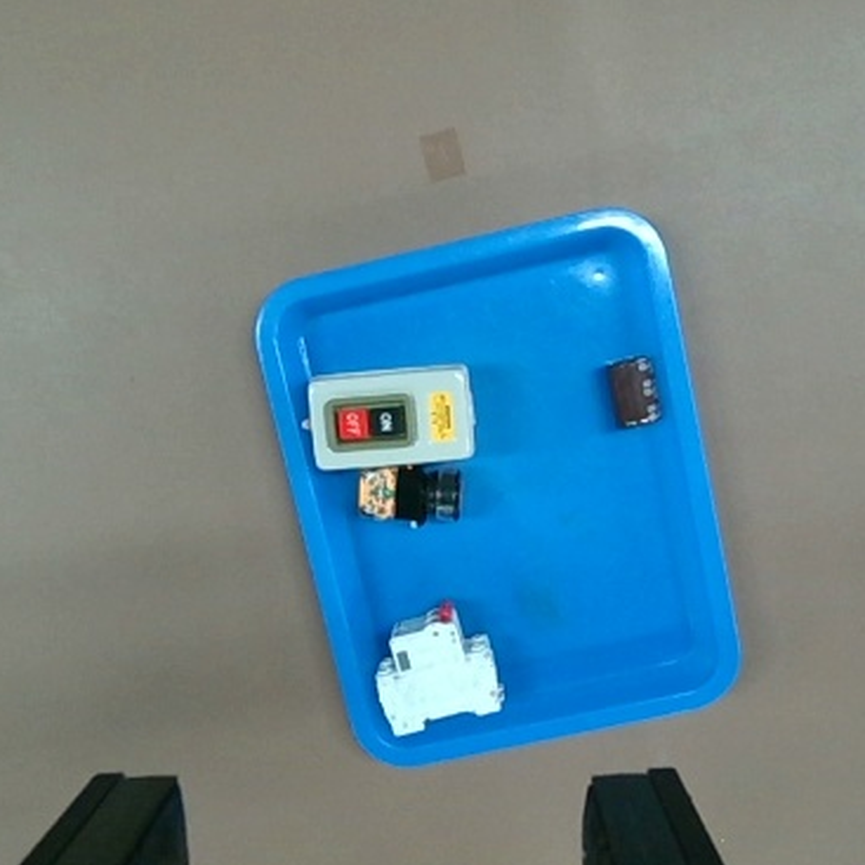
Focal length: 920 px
> What would you say the width of the blue tray at (585, 550) is?
roughly 25.9cm
> The blue tray at (585, 550) — depth?
roughly 61.9cm
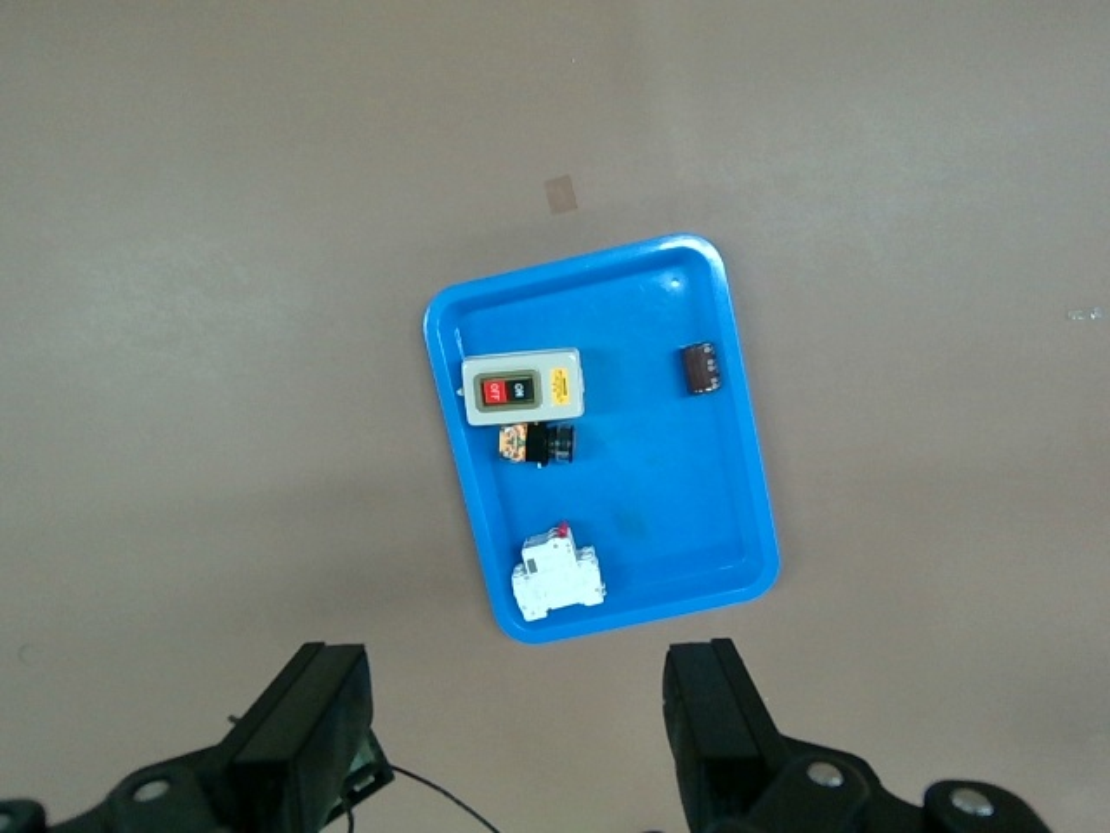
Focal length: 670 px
> The blue tray at (665, 485) — depth?
roughly 62.0cm
